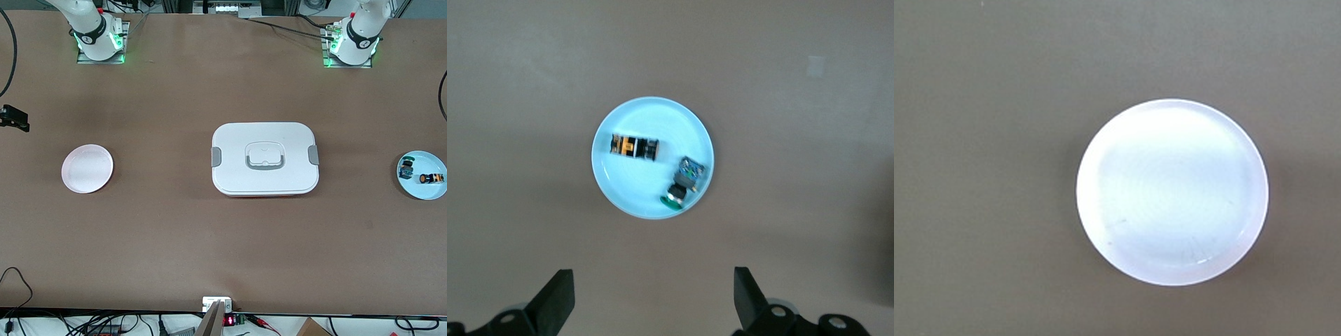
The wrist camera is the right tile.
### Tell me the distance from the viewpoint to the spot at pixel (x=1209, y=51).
49.5 cm.

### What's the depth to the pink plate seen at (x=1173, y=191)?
52.1 cm.

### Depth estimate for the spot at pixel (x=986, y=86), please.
53.7 cm.

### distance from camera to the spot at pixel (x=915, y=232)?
57.5 cm.

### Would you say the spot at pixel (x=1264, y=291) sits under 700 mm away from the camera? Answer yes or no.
Yes.

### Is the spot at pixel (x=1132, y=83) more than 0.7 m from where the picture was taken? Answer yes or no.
No.

